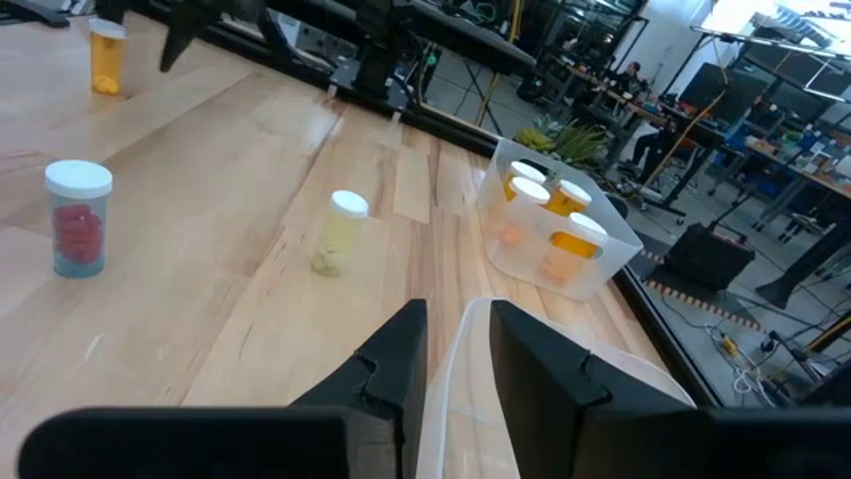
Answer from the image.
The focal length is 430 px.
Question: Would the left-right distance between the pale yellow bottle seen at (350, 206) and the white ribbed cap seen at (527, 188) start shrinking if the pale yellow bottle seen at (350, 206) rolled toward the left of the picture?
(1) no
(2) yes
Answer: 1

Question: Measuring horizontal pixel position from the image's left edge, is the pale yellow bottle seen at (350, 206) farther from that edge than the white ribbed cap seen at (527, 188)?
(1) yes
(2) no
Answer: 2

